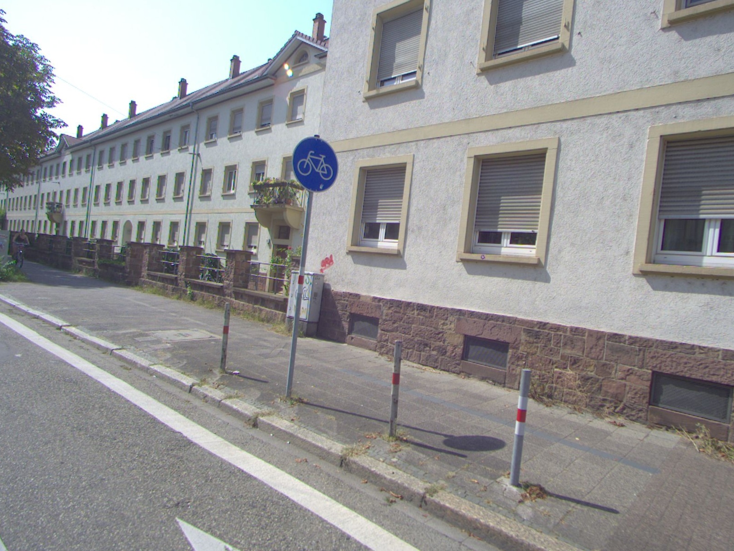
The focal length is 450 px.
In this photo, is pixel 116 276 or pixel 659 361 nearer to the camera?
pixel 659 361

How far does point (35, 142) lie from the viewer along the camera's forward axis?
19994 millimetres

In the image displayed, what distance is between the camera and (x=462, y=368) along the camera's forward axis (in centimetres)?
708

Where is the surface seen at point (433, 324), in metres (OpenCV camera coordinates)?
(1.14, 0.81, 7.59)

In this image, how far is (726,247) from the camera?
16.9 feet

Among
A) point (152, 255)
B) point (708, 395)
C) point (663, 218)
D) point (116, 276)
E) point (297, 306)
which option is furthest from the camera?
point (116, 276)

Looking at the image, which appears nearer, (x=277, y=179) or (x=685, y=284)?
(x=685, y=284)

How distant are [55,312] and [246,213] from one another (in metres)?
14.0

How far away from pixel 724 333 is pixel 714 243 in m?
1.05

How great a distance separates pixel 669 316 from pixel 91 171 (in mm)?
47964

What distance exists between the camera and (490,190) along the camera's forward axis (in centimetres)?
725

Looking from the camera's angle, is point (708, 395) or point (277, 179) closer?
point (708, 395)

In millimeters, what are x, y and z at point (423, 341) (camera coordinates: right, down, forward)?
(974, 1088, 7690)

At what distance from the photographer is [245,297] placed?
38.8 ft

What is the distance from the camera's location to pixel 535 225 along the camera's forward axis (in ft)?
21.8

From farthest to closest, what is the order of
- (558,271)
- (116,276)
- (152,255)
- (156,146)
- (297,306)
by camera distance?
(156,146) > (116,276) > (152,255) > (297,306) > (558,271)

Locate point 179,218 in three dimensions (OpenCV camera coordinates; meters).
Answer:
(-11.62, -3.38, 29.12)

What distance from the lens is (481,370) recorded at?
6863 mm

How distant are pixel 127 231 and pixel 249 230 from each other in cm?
1759

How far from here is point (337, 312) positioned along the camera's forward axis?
365 inches

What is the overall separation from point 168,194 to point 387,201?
25.7m

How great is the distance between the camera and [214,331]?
903 centimetres

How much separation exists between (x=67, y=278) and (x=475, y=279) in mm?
17626
